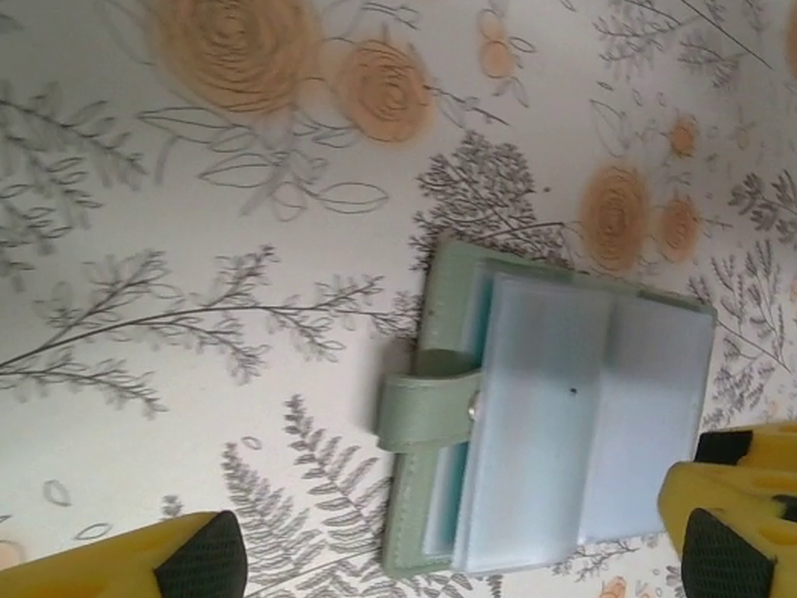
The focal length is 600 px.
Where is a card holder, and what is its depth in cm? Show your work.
Position in the image: (538, 421)
Edge pixels: (501, 570), (572, 272)
Apparent size = √((572 - 501)² + (570 - 272)²) = 306 px
Real size ≈ 10.6 cm
Depth = focal length · real size / apparent size = 600 · 10.6 / 306 = 20.8 cm
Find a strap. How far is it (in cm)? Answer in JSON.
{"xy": [424, 411], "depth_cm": 17.6}
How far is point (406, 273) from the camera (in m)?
0.175
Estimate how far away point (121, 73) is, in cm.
12.6
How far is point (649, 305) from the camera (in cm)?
23.2
